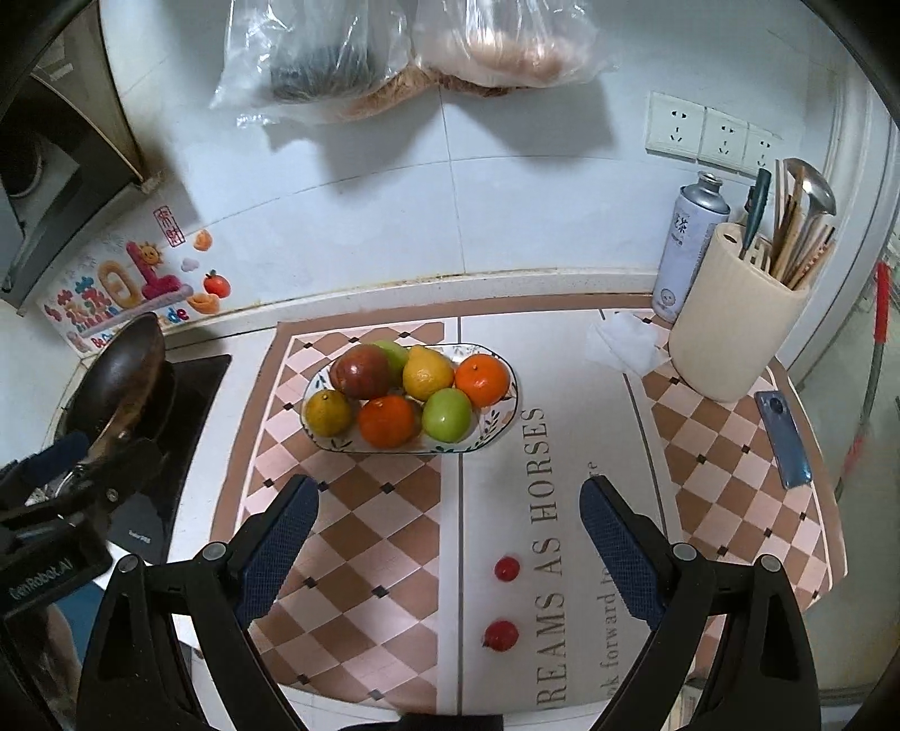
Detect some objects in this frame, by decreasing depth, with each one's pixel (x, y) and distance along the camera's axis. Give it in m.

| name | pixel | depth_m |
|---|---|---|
| small red fruit | [214, 283] | 0.520 |
| green apple | [397, 356] | 0.429 |
| oval fruit plate | [489, 423] | 0.408 |
| yellow lemon | [426, 371] | 0.400 |
| dark red apple | [364, 371] | 0.371 |
| green apple | [447, 415] | 0.367 |
| small red fruit | [506, 569] | 0.297 |
| small red fruit | [501, 635] | 0.255 |

